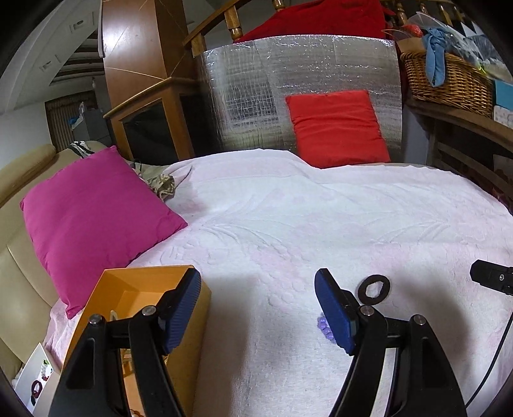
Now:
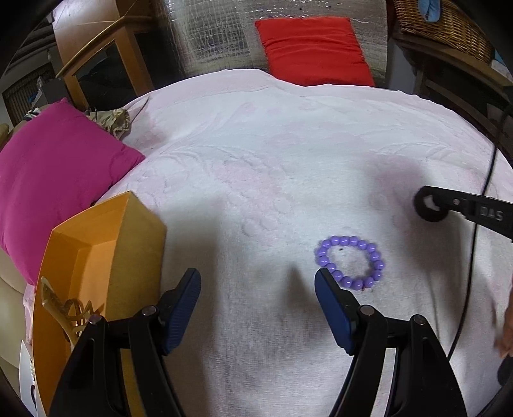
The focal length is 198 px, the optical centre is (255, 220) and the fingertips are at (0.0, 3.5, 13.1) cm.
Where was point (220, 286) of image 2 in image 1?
[249, 337]
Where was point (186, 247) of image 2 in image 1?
[226, 308]
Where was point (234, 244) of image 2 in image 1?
[261, 310]
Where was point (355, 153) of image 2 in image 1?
[358, 244]
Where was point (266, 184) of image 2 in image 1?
[288, 269]
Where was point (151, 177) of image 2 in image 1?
[196, 247]
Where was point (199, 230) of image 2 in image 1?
[237, 297]
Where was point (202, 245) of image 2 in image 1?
[238, 308]
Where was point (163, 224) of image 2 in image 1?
[209, 289]
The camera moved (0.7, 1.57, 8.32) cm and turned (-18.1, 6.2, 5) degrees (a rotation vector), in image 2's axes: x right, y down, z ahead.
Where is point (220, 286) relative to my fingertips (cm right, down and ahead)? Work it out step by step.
In image 1: (249, 337)
Lens distortion: too large to triangulate
Depth ≈ 15.2 cm
Right of the camera ≈ -2.9 cm
Down from the camera ≈ 5.4 cm
From the fingertips = (right, down, depth) − fingertips = (-2.9, 5.4, 15.2) − (0.0, 3.5, 13.1) = (-2.9, 1.9, 2.1) cm
Between the fingers? no
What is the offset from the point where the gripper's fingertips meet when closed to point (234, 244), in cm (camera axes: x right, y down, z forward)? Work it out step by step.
In image 1: (261, 310)
Lens distortion: too large to triangulate
Depth ≈ 17.4 cm
Right of the camera = (x − centre x) × depth ÷ focal length = (234 − 255) × 17.4 ÷ 198 = -1.8 cm
Down from the camera = (y − centre y) × depth ÷ focal length = (244 − 220) × 17.4 ÷ 198 = 2.1 cm
From the fingertips = (right, down, depth) − fingertips = (-1.8, 2.1, 17.4) − (0.0, 3.5, 13.1) = (-1.8, -1.4, 4.3) cm
Between the fingers? no
